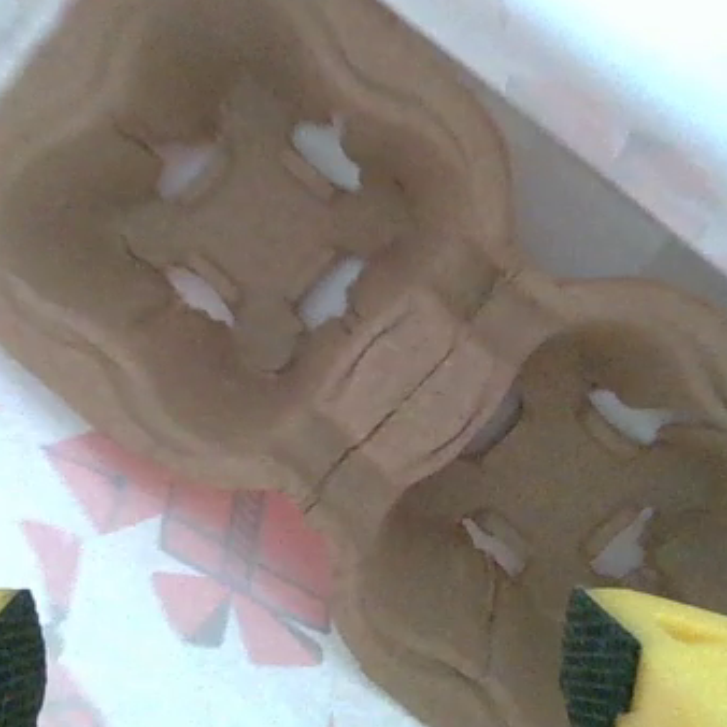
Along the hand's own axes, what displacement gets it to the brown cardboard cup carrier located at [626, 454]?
Right: 8.3 centimetres, then down: 5.3 centimetres, then forward: 10.7 centimetres
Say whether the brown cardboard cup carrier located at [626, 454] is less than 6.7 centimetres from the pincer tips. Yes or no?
No
